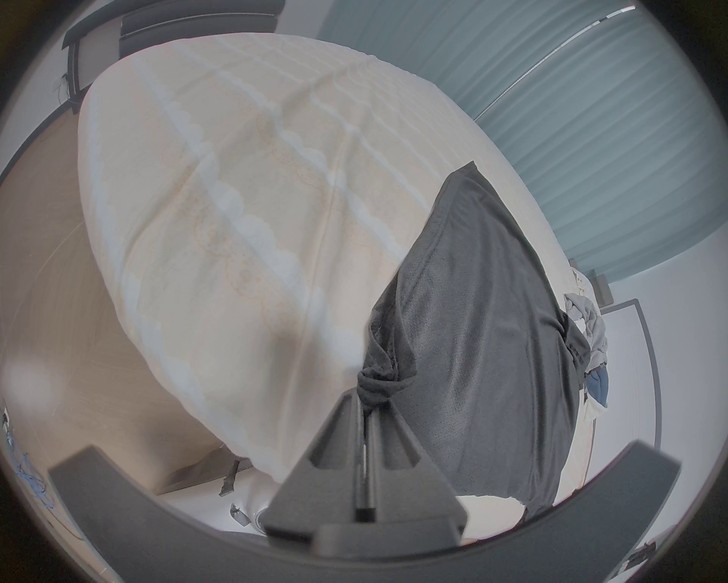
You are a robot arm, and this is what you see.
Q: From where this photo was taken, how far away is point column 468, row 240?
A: about 0.185 m
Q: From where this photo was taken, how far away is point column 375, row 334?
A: about 0.108 m
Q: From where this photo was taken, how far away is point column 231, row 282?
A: about 0.084 m
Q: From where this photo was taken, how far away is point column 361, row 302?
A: about 0.114 m
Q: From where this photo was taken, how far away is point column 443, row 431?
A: about 0.107 m
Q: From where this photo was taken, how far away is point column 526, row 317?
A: about 0.205 m
